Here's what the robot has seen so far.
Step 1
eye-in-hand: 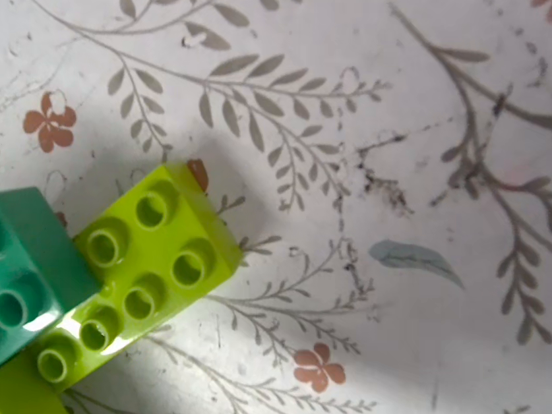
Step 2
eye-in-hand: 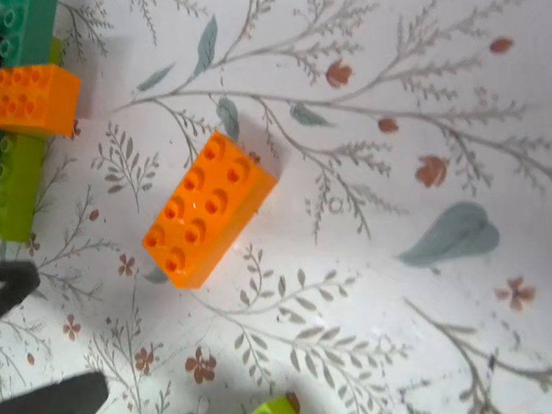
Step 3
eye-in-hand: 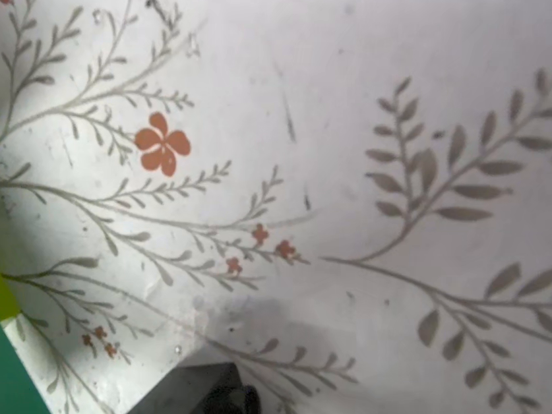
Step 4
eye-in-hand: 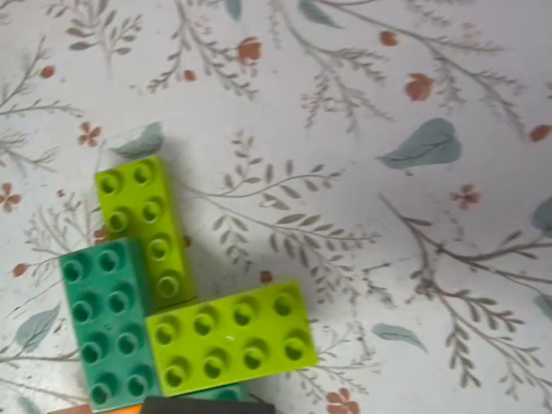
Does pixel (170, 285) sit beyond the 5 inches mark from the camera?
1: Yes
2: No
1
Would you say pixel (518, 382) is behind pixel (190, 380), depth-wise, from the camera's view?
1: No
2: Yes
2
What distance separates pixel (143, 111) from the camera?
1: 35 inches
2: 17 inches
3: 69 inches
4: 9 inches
4
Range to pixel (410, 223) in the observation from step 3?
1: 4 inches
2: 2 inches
1
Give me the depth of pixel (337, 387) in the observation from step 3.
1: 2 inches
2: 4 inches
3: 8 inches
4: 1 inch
2
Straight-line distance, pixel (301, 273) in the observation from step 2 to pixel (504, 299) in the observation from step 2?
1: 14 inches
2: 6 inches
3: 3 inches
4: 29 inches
3
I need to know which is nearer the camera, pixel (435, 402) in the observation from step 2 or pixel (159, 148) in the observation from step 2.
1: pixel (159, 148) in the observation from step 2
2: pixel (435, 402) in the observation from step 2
2
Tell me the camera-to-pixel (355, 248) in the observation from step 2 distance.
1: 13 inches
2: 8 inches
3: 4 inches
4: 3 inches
2
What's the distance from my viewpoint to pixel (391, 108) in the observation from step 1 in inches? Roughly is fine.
5 inches
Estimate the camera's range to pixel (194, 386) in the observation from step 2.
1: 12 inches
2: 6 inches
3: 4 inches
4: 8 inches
4
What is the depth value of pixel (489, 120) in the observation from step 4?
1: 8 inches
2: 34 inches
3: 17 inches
1
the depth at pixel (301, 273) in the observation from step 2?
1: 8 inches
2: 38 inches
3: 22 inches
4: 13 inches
1
